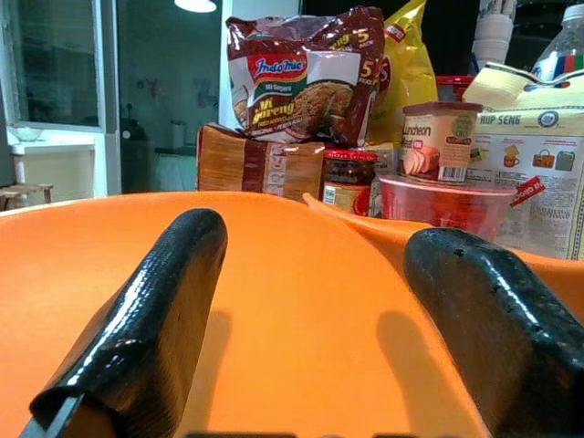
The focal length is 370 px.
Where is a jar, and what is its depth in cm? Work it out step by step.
Location: (349, 169)
Endpoints: (324, 180), (370, 183)
Size in pixels = √((370 − 324)² + (183 − 180)²) = 46 px
Actual size ≈ 5.4 cm
Distance = focal length × actual size ÷ size in pixels = 370 × 5.4 ÷ 46 = 43.4 cm
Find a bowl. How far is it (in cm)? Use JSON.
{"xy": [475, 210], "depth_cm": 33.1}
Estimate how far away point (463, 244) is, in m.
0.08
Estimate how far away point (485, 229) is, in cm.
34.3
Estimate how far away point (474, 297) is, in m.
0.07
